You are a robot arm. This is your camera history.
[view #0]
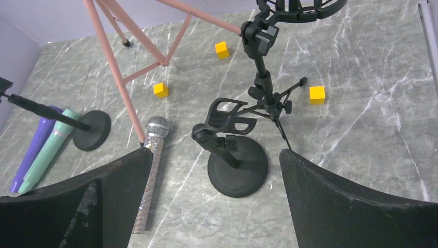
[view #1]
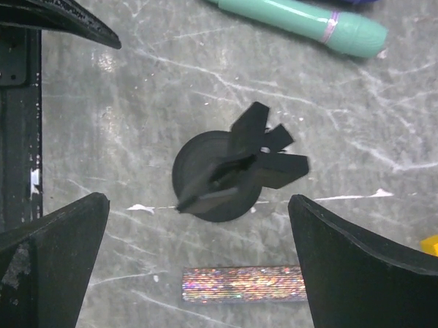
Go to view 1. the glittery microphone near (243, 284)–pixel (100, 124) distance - 0.253 m
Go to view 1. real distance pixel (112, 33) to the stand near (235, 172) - 0.103 m
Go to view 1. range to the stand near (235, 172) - 0.166 m
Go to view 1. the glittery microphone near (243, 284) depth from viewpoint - 0.351 m
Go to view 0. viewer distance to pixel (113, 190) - 0.099 m
